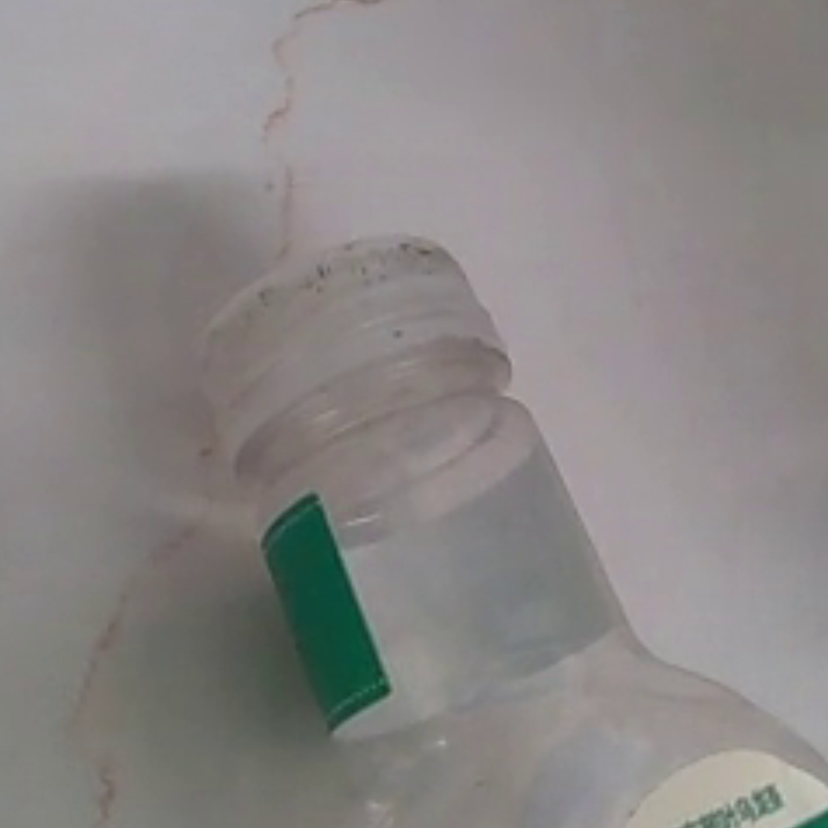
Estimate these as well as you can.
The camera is seventeen centimetres above the table.
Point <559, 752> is six centimetres above the table.
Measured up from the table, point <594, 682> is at six centimetres.
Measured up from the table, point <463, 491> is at six centimetres.
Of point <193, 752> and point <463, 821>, point <463, 821> is higher.
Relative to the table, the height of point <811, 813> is six centimetres.
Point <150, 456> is zero centimetres above the table.
